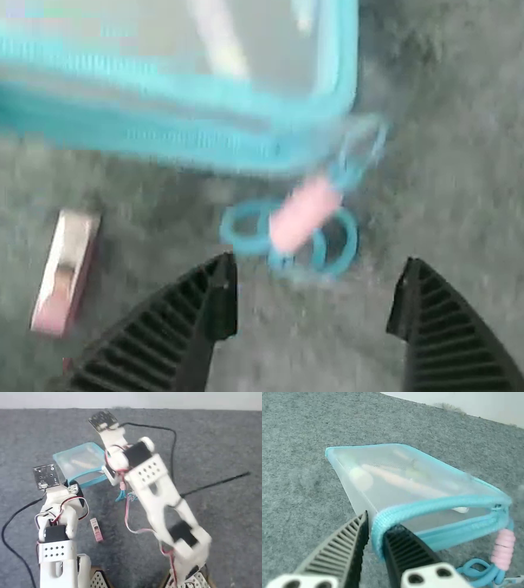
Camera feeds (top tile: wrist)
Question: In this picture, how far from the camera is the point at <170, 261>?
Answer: 10.5 inches

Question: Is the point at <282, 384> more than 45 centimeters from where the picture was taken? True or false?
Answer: false

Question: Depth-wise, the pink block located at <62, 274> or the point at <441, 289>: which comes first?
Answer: the point at <441, 289>

